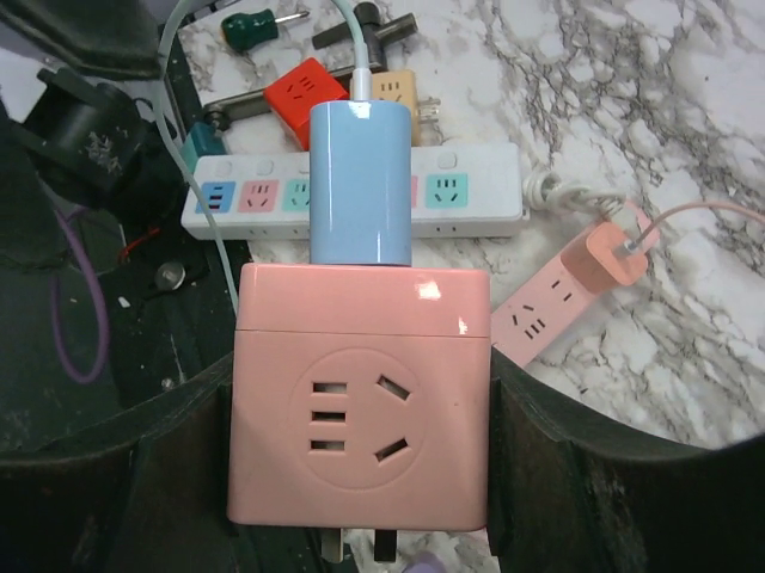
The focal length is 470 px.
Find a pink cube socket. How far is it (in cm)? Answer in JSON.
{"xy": [360, 412], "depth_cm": 10.2}
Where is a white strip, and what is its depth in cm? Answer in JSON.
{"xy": [465, 193], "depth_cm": 38.6}
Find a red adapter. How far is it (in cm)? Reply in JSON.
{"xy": [305, 93], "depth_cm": 41.5}
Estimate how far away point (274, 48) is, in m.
0.521
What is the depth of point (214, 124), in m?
0.474
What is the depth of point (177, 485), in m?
0.081
